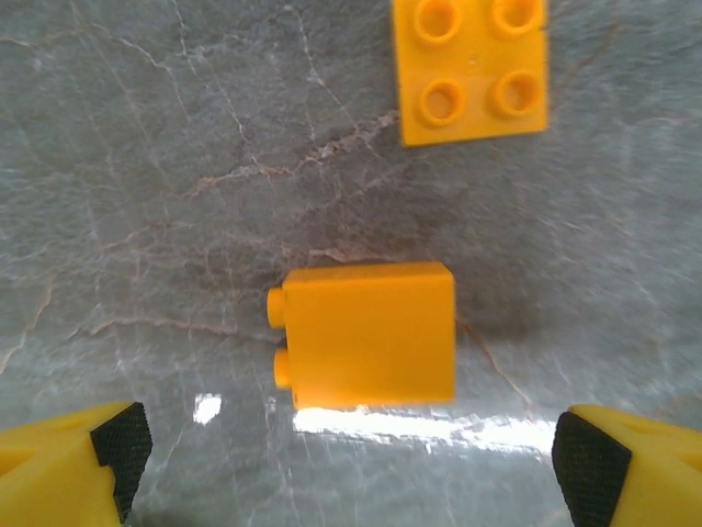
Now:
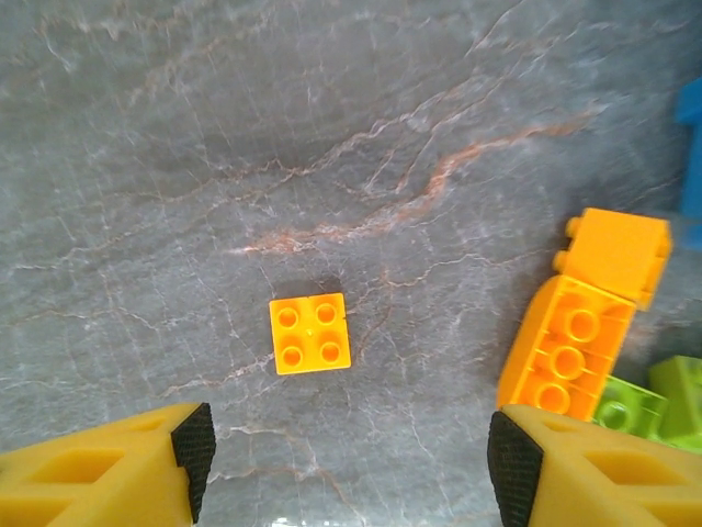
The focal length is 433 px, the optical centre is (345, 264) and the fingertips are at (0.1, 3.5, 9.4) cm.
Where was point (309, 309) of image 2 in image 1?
[477, 5]
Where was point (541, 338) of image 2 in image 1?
out of view
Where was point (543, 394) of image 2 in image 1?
out of view
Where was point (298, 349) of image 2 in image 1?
[454, 87]
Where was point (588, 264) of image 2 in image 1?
out of view
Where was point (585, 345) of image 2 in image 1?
out of view
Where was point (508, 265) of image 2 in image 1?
out of view
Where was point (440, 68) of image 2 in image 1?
out of view
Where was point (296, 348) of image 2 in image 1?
[450, 85]
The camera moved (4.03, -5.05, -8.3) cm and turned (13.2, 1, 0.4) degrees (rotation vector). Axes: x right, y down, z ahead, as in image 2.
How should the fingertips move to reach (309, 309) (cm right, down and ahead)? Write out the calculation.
Match in image 1: (477, 5)
Lens distortion: small
Corrected for the turn = (477, 5) rotated by (-13.2, -1, -0.4) degrees = (455, 126)
Disparity in y = 126 - 309 = -183 px
Pixels from centre = 126 - 264 = -138 px
Depth = (focal length * move down - pixels from centre * move ahead) / disparity = (433 * (-5.05) - (-138) * (-8.3)) / (-183) = (-2186.65 - 1145.4) / (-183) = -3332.05 / (-183) = 18.2 cm
Right of the camera = (x - centre x) * depth / focal length = (309 - 345) * 18.2 / 433 = -1.5 cm
Down from the camera = (y - centre y) * depth / focal length = (309 - 264) * 18.2 / 433 = 1.9 cm
Offset = (right, down, depth) - fingertips = (-1.5, 1.9, 18.2) - (0.1, 3.5, 9.4) = (-1.6, -1.6, 8.8) cm
Would the fingertips close on that exact spot? no
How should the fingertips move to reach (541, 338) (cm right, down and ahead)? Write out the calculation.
Match in image 1: out of view, so can't triangulate
Depth by eye ~ 17.0 cm
Right of the camera = (x - centre x) * depth / focal length = (541 - 345) * 17.0 / 433 = 7.7 cm
Down from the camera = (y - centre y) * depth / focal length = (338 - 264) * 17.0 / 433 = 2.9 cm
Offset = (right, down, depth) - fingertips = (7.7, 2.9, 17.0) - (0.1, 3.5, 9.4) = (7.6, -0.6, 7.6) cm
Would the fingertips close on that exact spot? no
